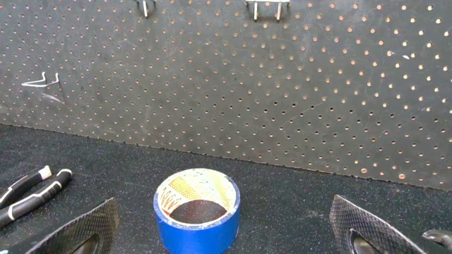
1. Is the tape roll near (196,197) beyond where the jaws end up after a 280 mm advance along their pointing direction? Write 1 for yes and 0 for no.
0
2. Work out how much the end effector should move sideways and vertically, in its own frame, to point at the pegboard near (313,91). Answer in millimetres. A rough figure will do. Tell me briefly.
Move 116 mm to the right and 30 mm down.
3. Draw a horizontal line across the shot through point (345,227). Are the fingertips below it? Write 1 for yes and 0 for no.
0.
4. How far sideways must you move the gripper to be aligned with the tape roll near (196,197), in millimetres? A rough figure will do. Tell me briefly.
Close to 40 mm to the left.
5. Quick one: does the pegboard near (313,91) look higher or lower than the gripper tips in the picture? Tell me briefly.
The pegboard near (313,91) is higher in the picture.
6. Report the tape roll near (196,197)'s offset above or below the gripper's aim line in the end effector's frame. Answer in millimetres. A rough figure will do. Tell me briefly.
Move 147 mm down.
